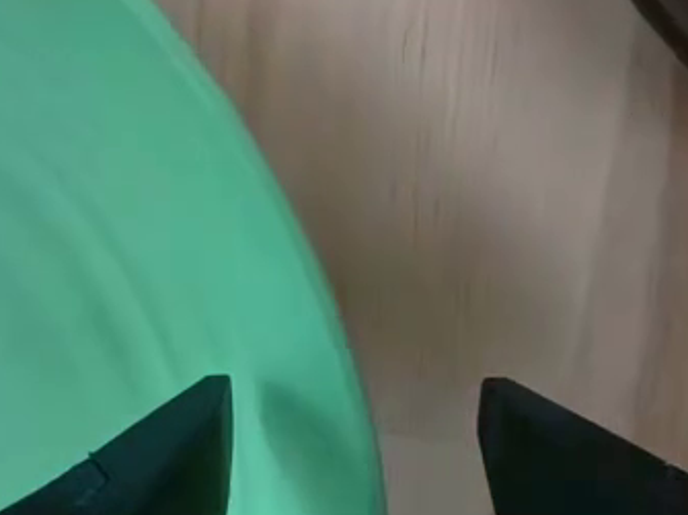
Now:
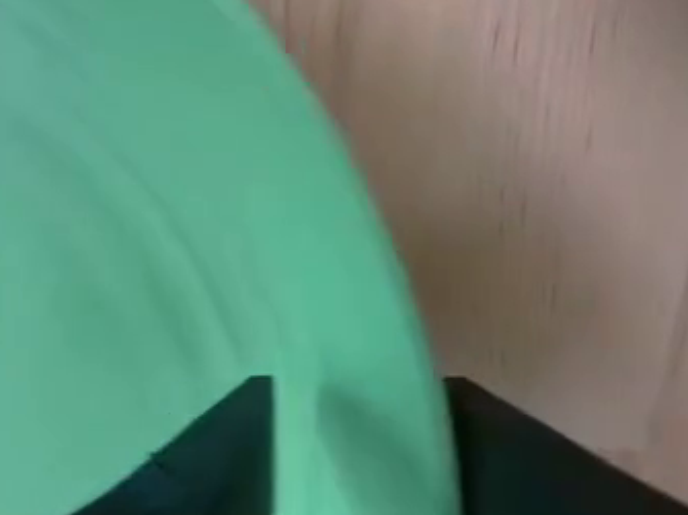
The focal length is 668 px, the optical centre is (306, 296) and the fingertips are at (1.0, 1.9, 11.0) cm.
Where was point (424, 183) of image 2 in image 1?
[340, 187]
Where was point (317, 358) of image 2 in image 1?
[250, 365]
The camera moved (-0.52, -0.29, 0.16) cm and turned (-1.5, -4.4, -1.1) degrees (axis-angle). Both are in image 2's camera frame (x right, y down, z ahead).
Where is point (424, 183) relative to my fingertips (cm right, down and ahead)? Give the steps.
Match in image 1: (340, 187)
Lens distortion: small
With the camera's turn undone = (340, 187) rotated by (1.5, 4.4, 1.1) degrees = (394, 169)
Shift in x = 394 − 424 = -30 px
Pixels from centre = 394 − 306 = 88 px
Depth = (focal length × move right − pixels from centre × move ahead) ÷ shift = (668 × (-0.52) − 88 × 0.16) ÷ (-30) = (-347.36 − 14.08) ÷ (-30) = -361.44 ÷ (-30) = 12.0 cm
Right of the camera = (x − centre x) × depth ÷ focal length = (424 − 306) × 12.0 ÷ 668 = 2.1 cm
Down from the camera = (y − centre y) × depth ÷ focal length = (183 − 296) × 12.0 ÷ 668 = -2.0 cm
Offset = (right, down, depth) − fingertips = (2.1, -2.0, 12.0) − (1.0, 1.9, 11.0) = (1.1, -3.9, 1.0) cm
Between the fingers? no
